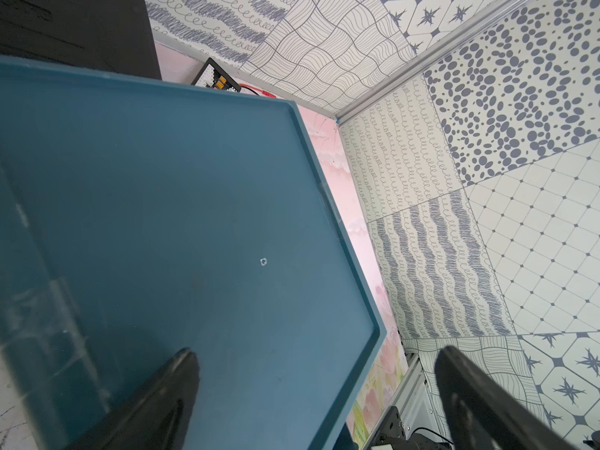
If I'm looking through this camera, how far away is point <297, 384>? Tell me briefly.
13.6 cm or so.
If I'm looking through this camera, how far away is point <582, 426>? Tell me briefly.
50.9 cm or so.
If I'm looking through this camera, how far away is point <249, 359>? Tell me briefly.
12.0 cm or so.
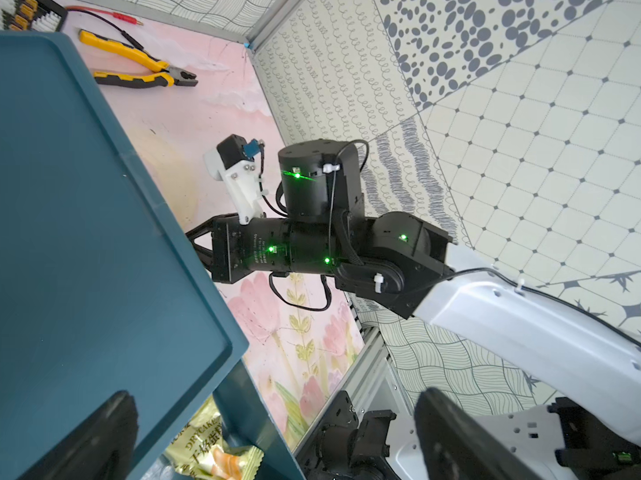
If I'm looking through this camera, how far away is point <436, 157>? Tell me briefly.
60.6 cm or so.
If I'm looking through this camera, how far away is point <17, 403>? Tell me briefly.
9.8 cm or so.
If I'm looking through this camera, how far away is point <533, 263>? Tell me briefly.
57.8 cm or so.
